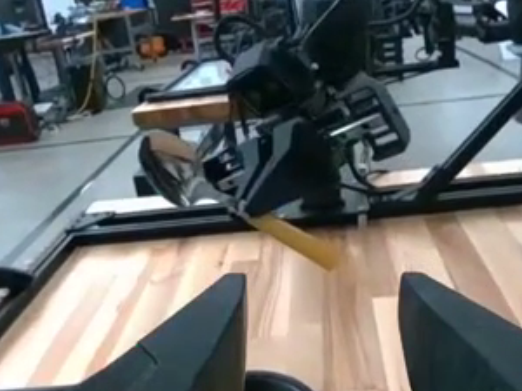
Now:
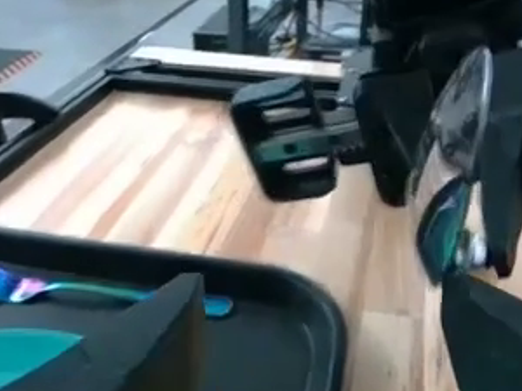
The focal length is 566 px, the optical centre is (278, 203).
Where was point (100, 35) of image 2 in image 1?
[41, 194]
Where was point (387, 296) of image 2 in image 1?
[353, 375]
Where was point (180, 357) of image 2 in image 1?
on the gripper
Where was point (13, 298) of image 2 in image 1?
out of view
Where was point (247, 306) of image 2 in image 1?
out of view
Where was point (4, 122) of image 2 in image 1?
out of view
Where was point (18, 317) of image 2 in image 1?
out of view
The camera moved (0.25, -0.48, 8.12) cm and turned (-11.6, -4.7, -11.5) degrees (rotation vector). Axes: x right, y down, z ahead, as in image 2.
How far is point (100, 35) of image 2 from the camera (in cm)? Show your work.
Same point in image 1: (41, 194)
Lens distortion: small
With the camera's turn undone = (41, 194) rotated by (11.6, 4.7, 11.5) degrees = (105, 37)
Disparity in x = 105 - 100 = 5 px, too small to triangulate
Depth ≈ 377.2 cm
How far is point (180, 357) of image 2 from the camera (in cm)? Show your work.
Same point in image 1: it moves with the camera, so can't triangulate
Depth ≈ 8.7 cm
